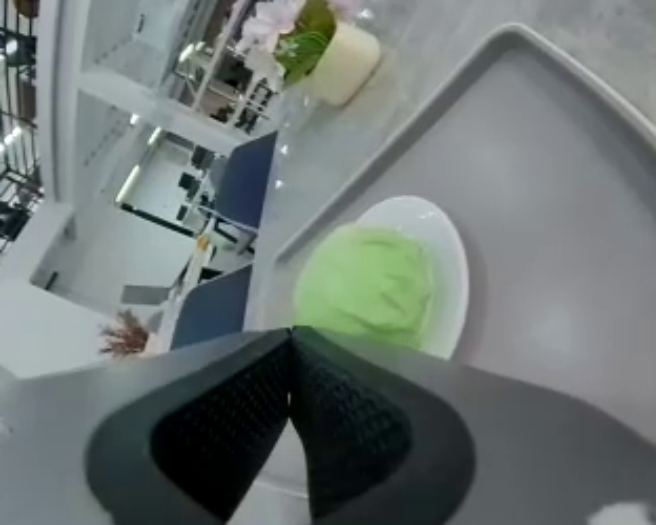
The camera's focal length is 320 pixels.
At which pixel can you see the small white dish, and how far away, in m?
(446, 246), 0.2 metres
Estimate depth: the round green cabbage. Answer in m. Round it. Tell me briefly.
Looks like 0.2 metres.
